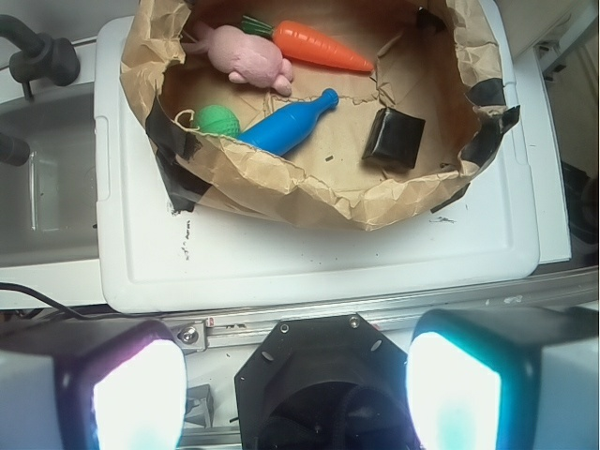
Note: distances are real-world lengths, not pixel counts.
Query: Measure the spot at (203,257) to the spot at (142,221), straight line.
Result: 2.6 in
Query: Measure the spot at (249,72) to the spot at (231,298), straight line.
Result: 7.7 in
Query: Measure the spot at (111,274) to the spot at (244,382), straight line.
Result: 6.2 in
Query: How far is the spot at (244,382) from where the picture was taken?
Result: 10.4 in
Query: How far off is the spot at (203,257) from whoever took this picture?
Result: 11.1 in
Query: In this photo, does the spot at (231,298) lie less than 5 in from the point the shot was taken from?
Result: Nope
